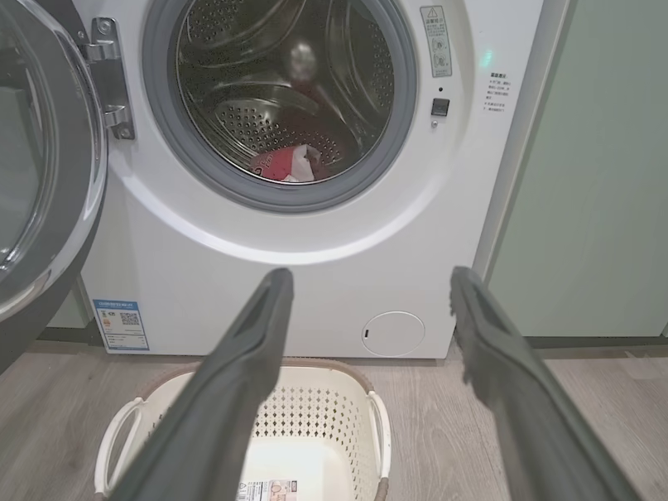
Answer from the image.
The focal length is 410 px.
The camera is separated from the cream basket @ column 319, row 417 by 0.629 m.
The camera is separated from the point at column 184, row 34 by 0.494 m.
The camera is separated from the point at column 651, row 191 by 0.580 m.
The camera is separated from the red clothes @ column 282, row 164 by 0.585 m.
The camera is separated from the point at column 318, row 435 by 0.639 m.
